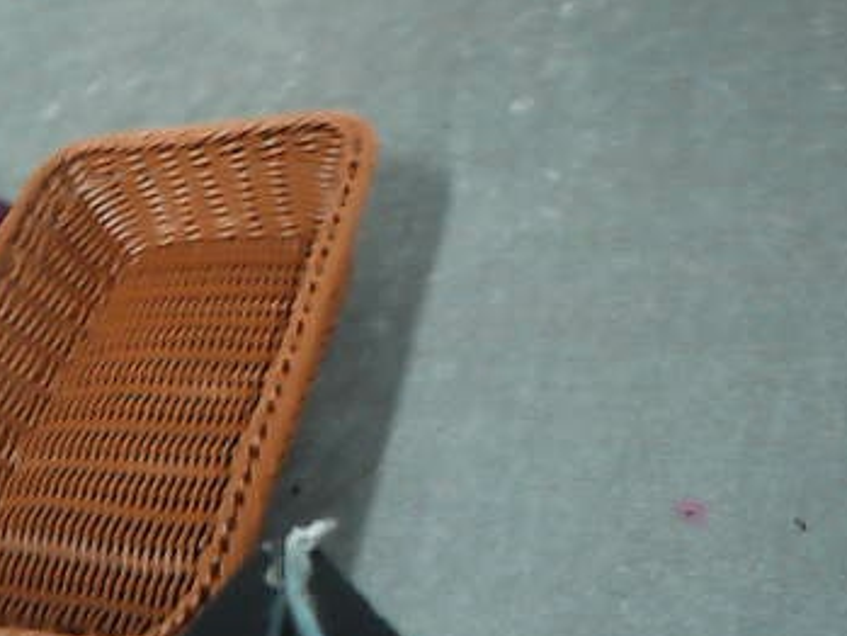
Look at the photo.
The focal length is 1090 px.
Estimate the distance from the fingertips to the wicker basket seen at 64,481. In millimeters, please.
379 millimeters

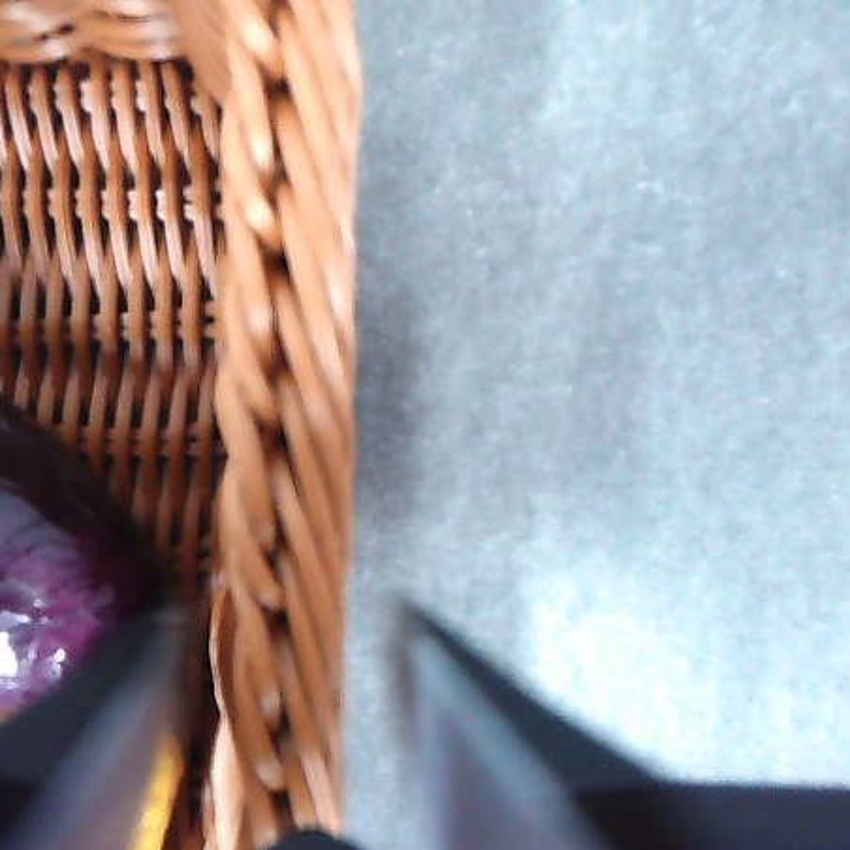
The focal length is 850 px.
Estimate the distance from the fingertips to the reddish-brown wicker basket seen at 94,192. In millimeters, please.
85 millimeters

